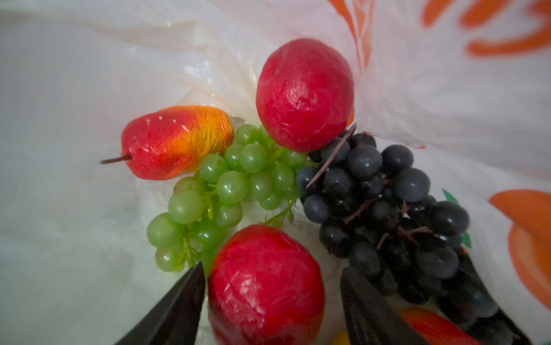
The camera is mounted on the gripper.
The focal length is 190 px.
Would you disagree or agree that, from the camera's view, the red-yellow mango is not on the gripper's left?
=> Disagree
Suppose scene points in front of the lens get negative z values. Which object's z is the maximum of the two, the glossy red apple or the red-yellow mango?
=> The glossy red apple
Turning the photo upside down by spinning it 180 degrees, on which side would the red-yellow mango appear, right or left?
=> Right
If the image is revealed gradually from the bottom up, which of the glossy red apple or the red-yellow mango appears first?
=> The glossy red apple
Trimming the picture strip by strip from its top, does the glossy red apple survive longer than the red-yellow mango?
=> Yes
